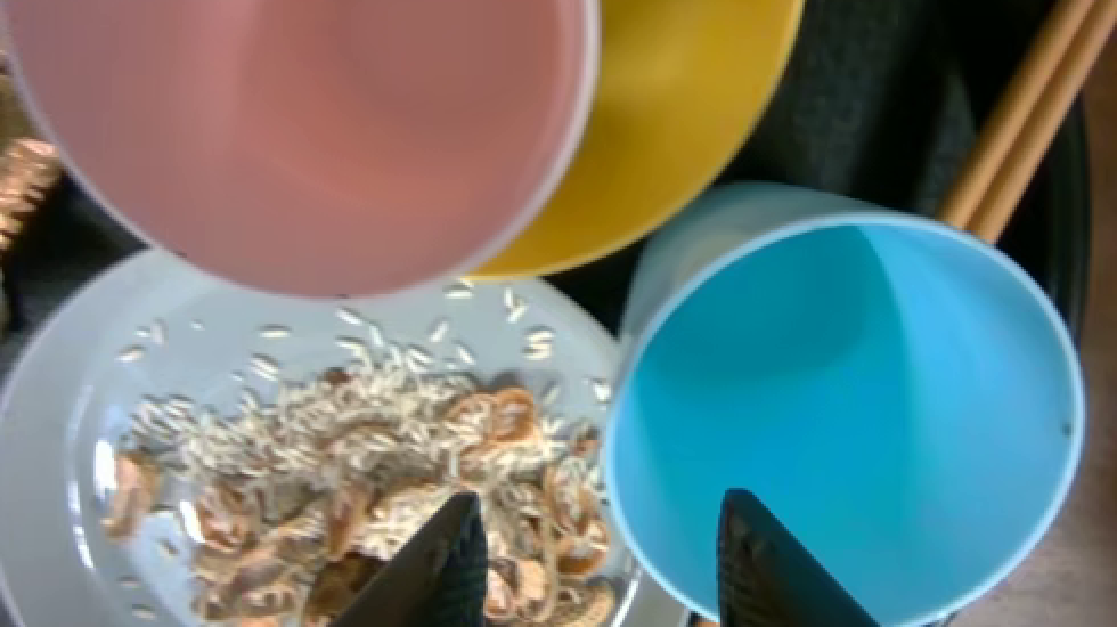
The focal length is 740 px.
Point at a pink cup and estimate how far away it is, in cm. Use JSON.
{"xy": [304, 23], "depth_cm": 15.2}
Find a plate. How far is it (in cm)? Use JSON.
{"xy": [76, 577], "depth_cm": 20.6}
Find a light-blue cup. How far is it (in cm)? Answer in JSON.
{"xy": [851, 379], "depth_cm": 17.9}
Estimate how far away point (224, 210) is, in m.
0.111
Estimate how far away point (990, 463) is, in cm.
13.1
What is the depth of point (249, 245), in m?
0.107
